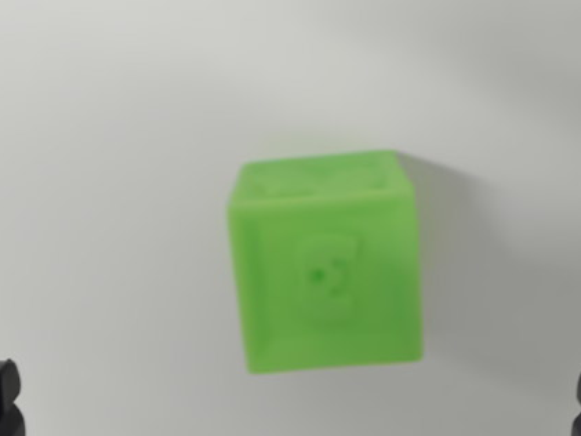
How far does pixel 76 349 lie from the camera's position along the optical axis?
0.268 m

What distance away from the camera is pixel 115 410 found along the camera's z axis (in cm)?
27.5

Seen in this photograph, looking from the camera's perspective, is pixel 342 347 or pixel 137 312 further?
pixel 137 312

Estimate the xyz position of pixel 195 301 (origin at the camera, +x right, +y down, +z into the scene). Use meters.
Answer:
(-0.035, 0.031, 0.261)

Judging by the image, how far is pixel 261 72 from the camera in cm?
23.5

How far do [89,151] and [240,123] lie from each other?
5.4 centimetres

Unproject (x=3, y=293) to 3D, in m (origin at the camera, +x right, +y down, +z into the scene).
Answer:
(-0.105, 0.027, 0.262)

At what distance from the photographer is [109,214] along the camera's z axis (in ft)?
0.825

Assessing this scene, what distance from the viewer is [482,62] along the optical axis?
0.232 metres

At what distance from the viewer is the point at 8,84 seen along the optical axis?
23.9cm

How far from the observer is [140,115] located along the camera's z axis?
24.1cm

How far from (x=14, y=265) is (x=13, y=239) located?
1.0cm

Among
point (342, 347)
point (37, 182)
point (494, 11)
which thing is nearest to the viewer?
point (342, 347)

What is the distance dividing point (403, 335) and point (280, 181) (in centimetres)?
6.0

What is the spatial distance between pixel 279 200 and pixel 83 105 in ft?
0.281

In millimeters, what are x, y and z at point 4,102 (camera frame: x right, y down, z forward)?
(-97, -39, 241)

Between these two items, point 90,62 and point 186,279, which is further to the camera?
point 186,279

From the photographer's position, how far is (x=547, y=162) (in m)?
0.242

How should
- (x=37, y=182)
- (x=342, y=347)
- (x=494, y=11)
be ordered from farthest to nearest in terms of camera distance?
(x=37, y=182), (x=494, y=11), (x=342, y=347)

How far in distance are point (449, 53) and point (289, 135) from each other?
61 millimetres

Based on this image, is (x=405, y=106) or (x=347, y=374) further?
(x=347, y=374)

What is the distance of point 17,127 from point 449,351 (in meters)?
0.175

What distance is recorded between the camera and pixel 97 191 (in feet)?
0.817
